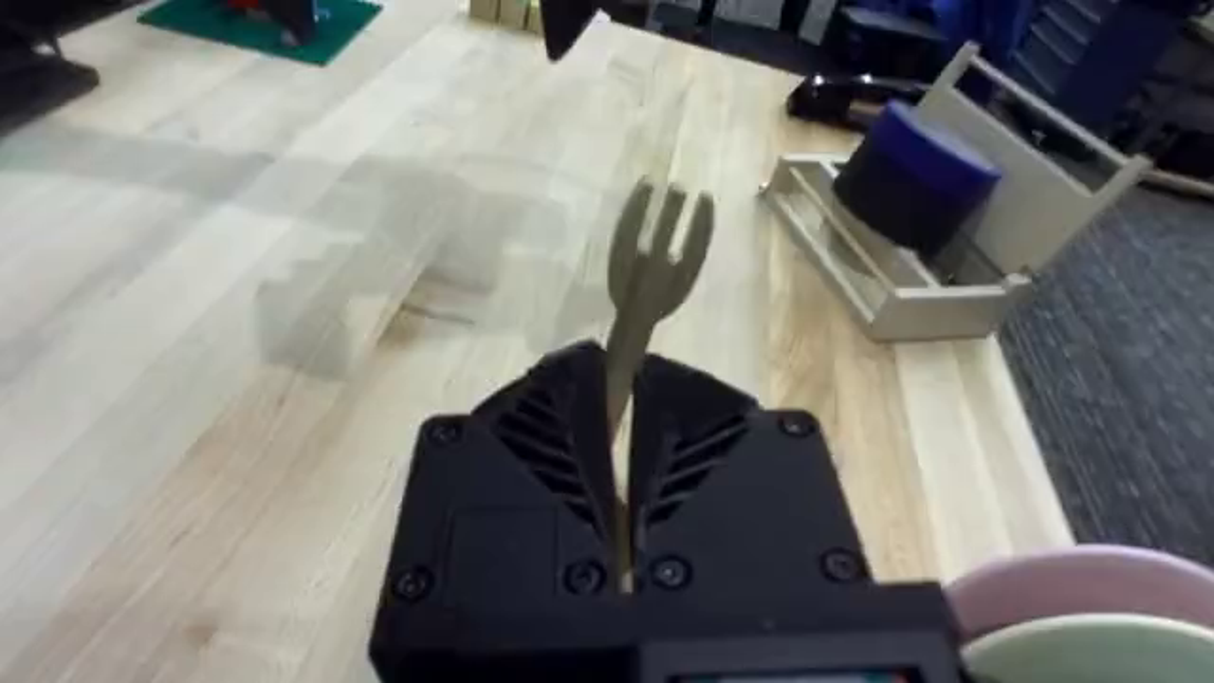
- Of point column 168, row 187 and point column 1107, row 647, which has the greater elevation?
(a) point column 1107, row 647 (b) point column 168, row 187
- (a)
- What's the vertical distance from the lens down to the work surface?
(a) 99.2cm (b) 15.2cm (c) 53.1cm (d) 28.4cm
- (d)
